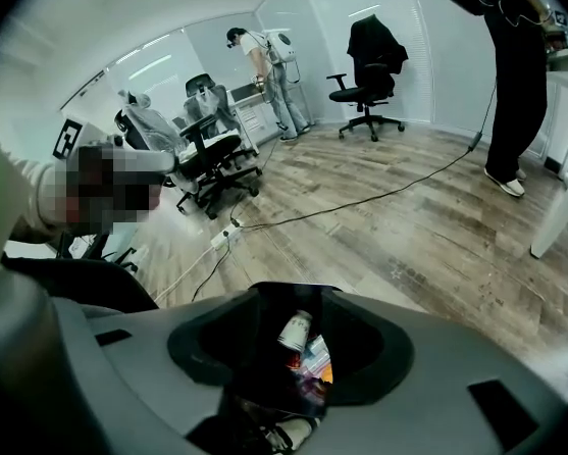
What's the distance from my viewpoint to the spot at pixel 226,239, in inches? Roughly 35.3 in.
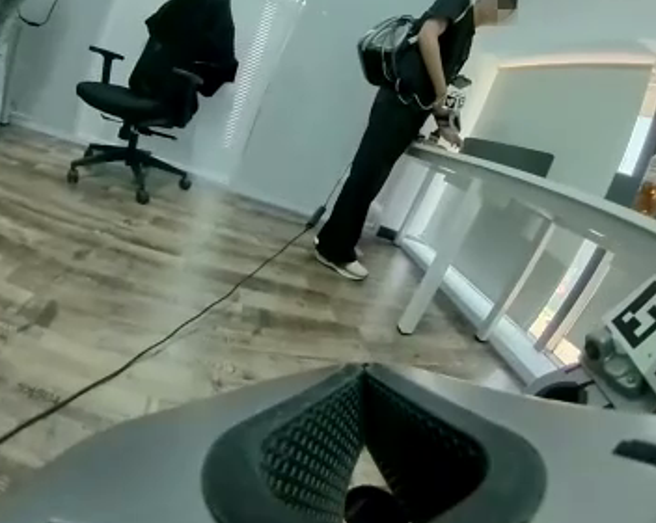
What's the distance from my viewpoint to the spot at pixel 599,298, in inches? Roughly 37.9 in.
